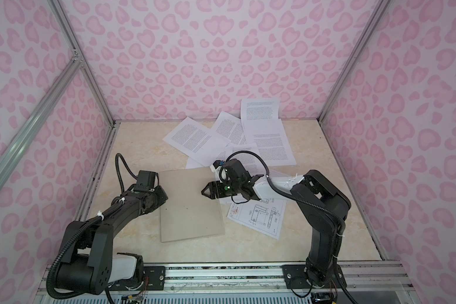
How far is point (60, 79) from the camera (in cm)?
83.1
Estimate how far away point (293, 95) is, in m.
1.144
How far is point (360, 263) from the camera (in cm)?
78.3
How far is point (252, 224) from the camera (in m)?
0.866
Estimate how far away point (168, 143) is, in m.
1.137
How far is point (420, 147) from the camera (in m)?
0.708
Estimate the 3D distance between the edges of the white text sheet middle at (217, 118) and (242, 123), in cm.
14.0
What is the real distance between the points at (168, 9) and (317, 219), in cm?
86.2
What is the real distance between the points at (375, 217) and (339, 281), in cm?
32.5
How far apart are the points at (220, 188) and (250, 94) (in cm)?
54.5
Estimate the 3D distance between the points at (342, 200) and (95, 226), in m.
0.561
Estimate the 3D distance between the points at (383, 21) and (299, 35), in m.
0.291
